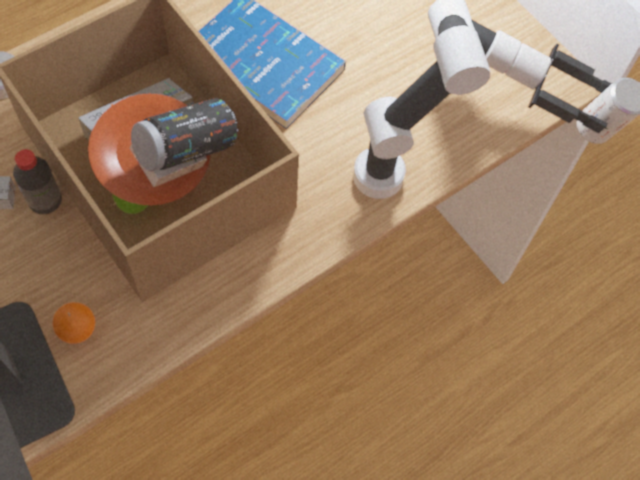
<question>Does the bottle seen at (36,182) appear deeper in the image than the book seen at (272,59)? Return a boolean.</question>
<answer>False</answer>
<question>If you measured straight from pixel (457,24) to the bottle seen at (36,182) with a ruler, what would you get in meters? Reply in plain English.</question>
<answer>Estimated: 0.7 m.</answer>
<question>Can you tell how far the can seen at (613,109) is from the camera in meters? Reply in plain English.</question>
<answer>About 1.4 m.</answer>
